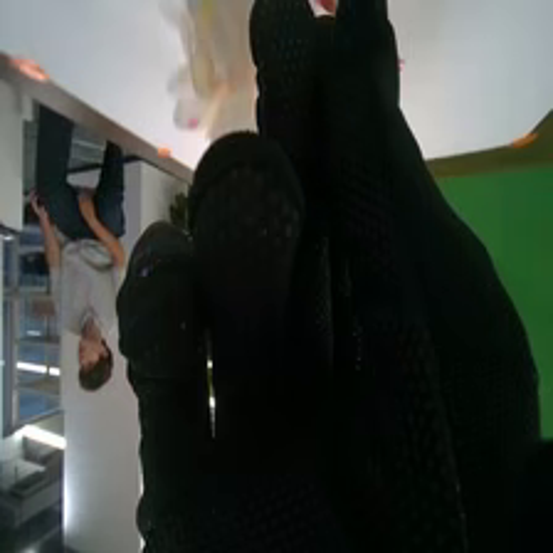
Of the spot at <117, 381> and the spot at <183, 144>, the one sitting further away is the spot at <117, 381>.
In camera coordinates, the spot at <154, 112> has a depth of 0.20 metres.
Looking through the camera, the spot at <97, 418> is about 2.97 metres away.
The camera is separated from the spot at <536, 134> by 0.22 metres.
